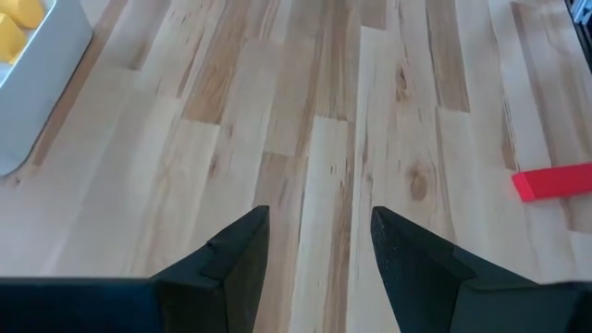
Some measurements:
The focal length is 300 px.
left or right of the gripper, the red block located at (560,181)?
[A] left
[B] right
B
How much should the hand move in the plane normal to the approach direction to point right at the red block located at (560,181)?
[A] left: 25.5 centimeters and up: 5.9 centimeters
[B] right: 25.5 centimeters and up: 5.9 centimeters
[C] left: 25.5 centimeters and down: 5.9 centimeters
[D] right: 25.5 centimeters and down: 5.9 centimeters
D
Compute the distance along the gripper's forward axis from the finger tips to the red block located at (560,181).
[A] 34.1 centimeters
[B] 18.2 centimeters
B
